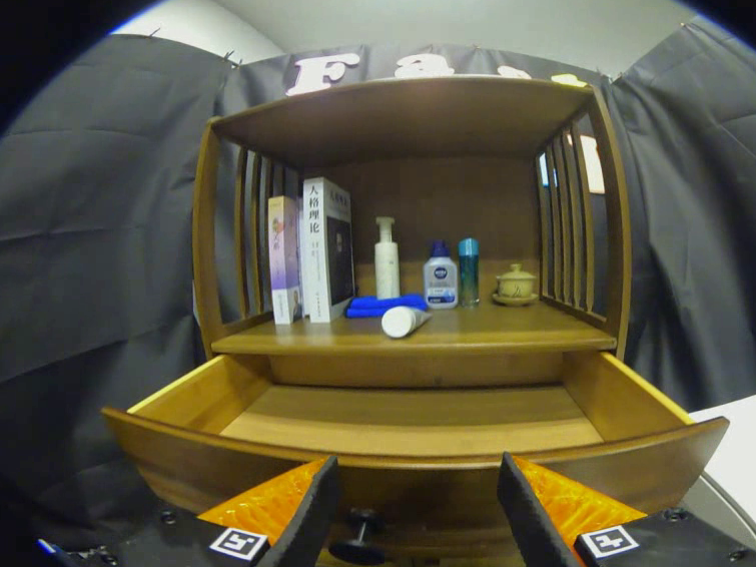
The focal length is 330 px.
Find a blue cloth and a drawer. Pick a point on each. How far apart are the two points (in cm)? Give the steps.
Blue cloth: pixel (364, 306), depth ≈ 51.7 cm
Drawer: pixel (227, 428), depth ≈ 34.7 cm
Gap in the image plane ≈ 24.4 cm
Depth gap = 51.7 − 34.7 = 17.0 cm
Straight-line distance = √(gap in the image plane² + depth gap²) = √(24.4² + 17.0²) = 29.7 cm
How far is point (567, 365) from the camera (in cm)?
44.3
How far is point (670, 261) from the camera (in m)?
0.811
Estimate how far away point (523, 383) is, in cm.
47.7
